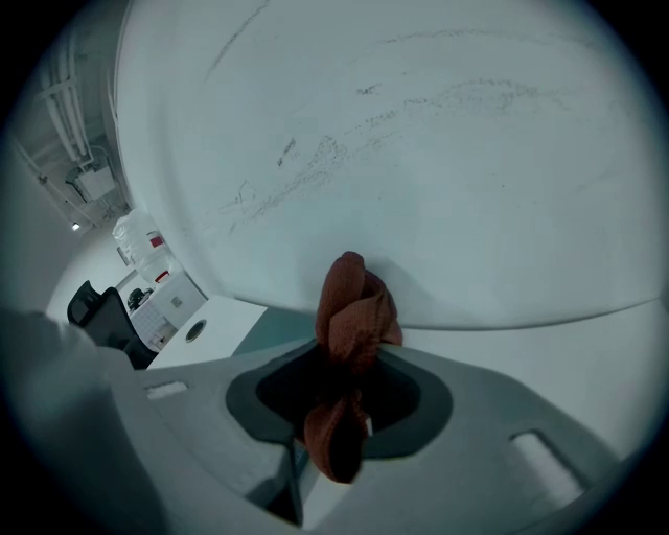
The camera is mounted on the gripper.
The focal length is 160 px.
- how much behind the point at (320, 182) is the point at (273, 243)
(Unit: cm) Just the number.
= 6.7
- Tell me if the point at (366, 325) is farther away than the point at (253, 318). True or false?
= false
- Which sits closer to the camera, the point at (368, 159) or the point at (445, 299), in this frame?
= point at (368, 159)
